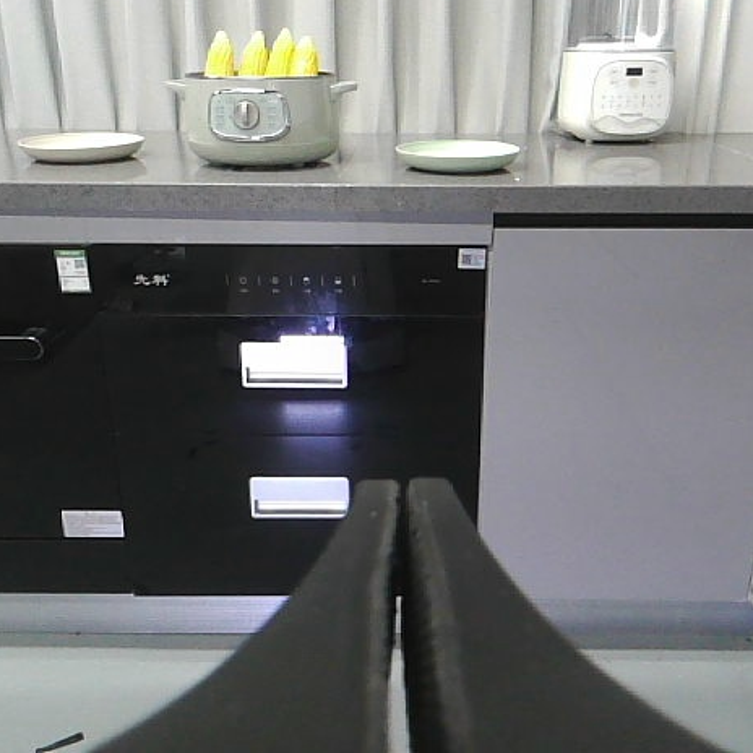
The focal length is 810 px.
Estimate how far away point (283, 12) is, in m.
1.67
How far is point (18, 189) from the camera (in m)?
1.15
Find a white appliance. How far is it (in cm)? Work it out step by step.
Pixel: (617, 64)
Endpoints: (563, 57), (672, 57)
Size in the image = 672 − 563 = 109 px
Physical size ≈ 19.8 cm
Depth = focal length × physical size / size in the image = 810 × 19.8 / 109 = 147.1 cm
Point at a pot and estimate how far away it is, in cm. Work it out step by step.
Pixel: (245, 120)
Endpoints: (184, 119), (337, 118)
Size in the image = √((337 − 184)² + (119 − 118)²) = 153 px
Physical size ≈ 23.4 cm
Depth = focal length × physical size / size in the image = 810 × 23.4 / 153 = 123.9 cm
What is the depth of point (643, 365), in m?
1.24
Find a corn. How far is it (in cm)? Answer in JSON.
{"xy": [219, 54], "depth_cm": 131.4}
